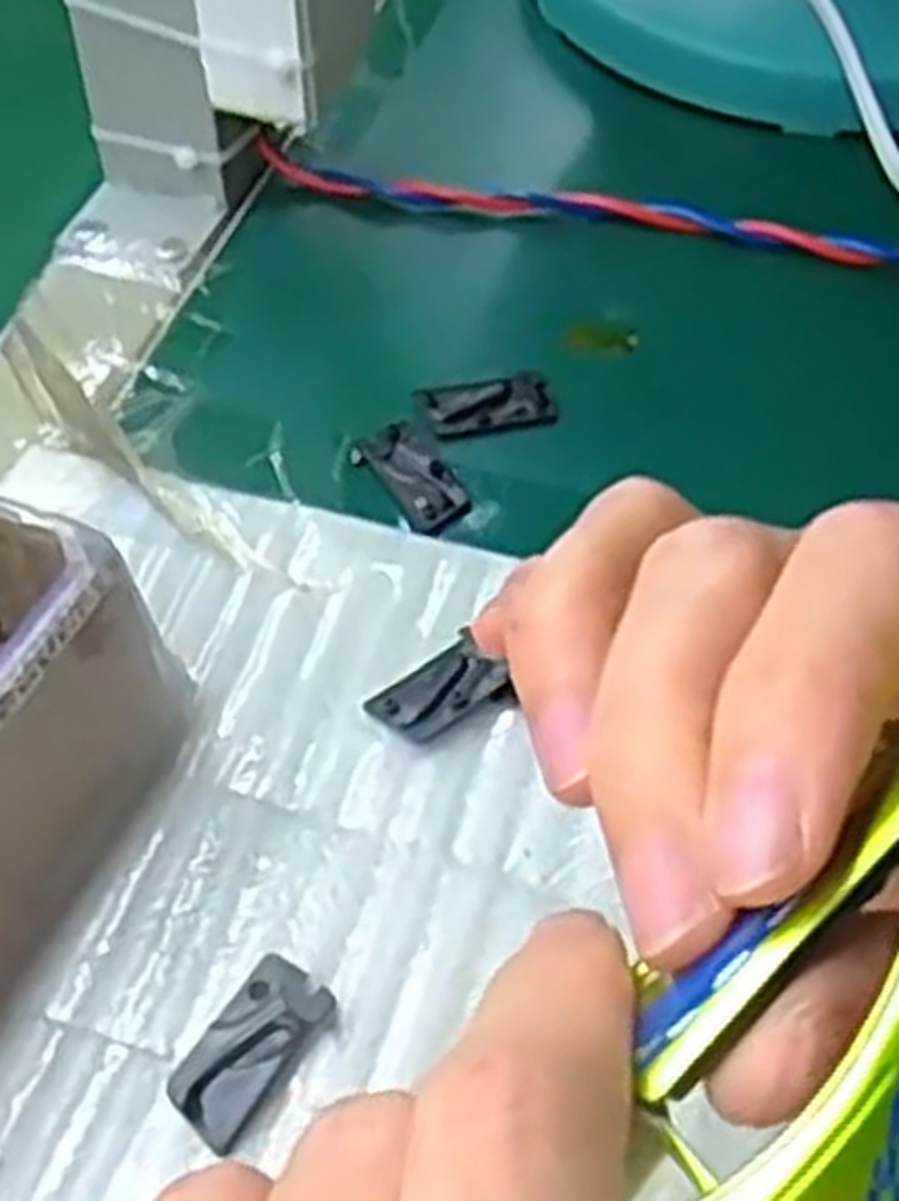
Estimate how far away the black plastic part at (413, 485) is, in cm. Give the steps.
Opposite edges: (379, 430), (448, 529)
Physical span: about 2.9 cm
Span in the image = sqrt((448 - 379)^2 + (529 - 430)^2) = 121 px
Focal length: about 1460 px
Depth = focal length * physical span / span in the image = 1460 * 2.9 / 121 = 35.0 cm
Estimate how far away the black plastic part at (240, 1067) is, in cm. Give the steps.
Opposite edges: (310, 975), (191, 1127)
Physical span: about 3.5 cm
Span in the image = sqrt((310 - 191)^2 + (1127 - 975)^2) = 193 px
Depth = focal length * physical span / span in the image = 1460 * 3.5 / 193 = 26.5 cm
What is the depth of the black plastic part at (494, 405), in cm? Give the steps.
Opposite edges: (422, 417), (552, 395)
Physical span: about 3.3 cm
Span in the image = sqrt((552 - 422)^2 + (417 - 395)^2) = 132 px
Depth = focal length * physical span / span in the image = 1460 * 3.3 / 132 = 36.5 cm
